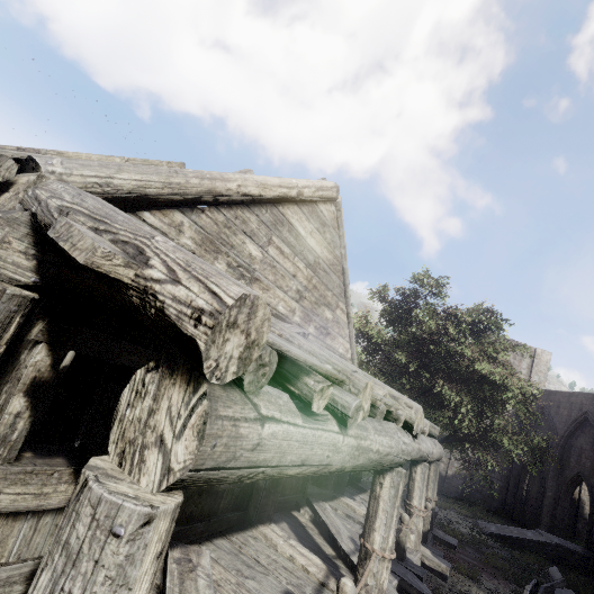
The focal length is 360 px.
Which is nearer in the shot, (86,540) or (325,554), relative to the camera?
(86,540)

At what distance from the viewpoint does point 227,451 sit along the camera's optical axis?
1.71 metres

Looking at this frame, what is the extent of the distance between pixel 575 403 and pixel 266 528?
27.6 metres

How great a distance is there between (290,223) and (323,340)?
300cm

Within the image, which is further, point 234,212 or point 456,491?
point 456,491

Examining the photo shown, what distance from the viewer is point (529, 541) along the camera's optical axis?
1923 cm

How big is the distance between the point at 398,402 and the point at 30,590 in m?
4.74

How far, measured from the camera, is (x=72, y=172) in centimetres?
321

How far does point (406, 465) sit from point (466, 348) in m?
17.8

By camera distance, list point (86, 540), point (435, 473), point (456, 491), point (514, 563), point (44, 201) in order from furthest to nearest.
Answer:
point (456, 491), point (514, 563), point (435, 473), point (44, 201), point (86, 540)

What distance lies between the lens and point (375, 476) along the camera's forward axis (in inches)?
203

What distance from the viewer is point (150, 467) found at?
1.59 m

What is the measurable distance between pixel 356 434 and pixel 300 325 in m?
3.79

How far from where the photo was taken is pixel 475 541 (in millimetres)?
17696

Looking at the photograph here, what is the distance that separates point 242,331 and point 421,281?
17745mm

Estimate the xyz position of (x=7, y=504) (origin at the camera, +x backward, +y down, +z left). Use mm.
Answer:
(-2943, 1589, 2218)

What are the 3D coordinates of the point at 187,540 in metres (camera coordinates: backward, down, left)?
(-4.75, 3.07, 1.37)

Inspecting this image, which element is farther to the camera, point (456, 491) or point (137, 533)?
point (456, 491)

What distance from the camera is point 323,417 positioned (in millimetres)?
3010

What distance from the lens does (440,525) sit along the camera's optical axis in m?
18.3

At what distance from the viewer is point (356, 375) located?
11.7 feet

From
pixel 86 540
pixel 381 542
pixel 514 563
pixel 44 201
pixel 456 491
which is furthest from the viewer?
pixel 456 491

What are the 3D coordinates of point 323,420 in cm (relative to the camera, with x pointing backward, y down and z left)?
(-297, 100, -22)
